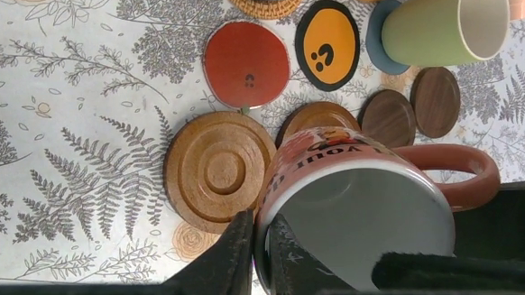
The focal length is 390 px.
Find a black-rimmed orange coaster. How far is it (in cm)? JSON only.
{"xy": [326, 44], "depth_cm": 39.6}
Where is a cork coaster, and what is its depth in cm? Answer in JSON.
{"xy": [220, 153], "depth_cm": 34.5}
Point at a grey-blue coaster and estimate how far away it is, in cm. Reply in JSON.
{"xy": [387, 4], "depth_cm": 43.3}
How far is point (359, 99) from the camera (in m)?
0.43
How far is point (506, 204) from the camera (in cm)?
16.1
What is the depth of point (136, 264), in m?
0.33
